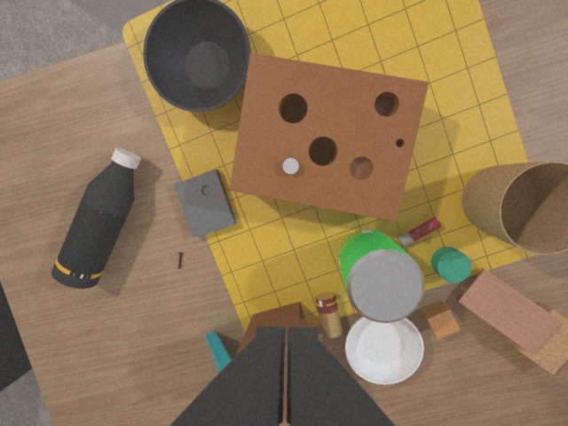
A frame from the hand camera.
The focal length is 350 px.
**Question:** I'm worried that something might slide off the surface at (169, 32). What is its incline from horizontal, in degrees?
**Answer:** around 53°

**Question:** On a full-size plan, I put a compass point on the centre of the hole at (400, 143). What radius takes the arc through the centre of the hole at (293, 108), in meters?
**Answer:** around 0.111 m

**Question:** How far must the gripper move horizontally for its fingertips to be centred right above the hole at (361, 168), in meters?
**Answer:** around 0.074 m

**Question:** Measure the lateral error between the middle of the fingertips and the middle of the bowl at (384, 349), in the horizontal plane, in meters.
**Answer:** around 0.197 m

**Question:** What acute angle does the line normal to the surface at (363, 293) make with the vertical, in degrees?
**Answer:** around 0°

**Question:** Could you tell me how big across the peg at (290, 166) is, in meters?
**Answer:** around 0.016 m

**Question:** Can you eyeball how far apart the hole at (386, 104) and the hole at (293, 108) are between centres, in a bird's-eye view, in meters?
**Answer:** around 0.092 m

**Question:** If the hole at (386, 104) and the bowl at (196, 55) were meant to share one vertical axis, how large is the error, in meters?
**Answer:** around 0.209 m

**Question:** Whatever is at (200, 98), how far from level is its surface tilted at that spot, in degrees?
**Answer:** around 46°

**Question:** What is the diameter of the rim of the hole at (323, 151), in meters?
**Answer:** around 0.029 m

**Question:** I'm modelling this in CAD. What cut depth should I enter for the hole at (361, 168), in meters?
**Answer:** around 0.010 m

